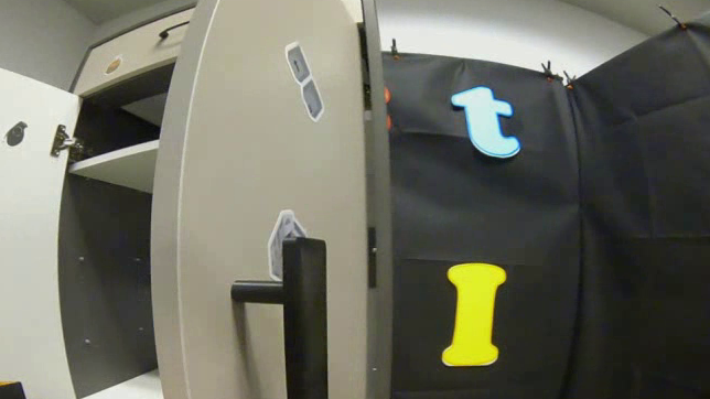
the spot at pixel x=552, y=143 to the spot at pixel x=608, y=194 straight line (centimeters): 25
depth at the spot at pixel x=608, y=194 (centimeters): 85
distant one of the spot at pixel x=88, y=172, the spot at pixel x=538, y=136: spot at pixel x=538, y=136
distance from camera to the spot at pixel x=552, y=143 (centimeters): 100
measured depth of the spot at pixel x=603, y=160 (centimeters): 88
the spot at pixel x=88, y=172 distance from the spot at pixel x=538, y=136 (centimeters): 116
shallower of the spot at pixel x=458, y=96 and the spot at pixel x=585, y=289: spot at pixel x=585, y=289
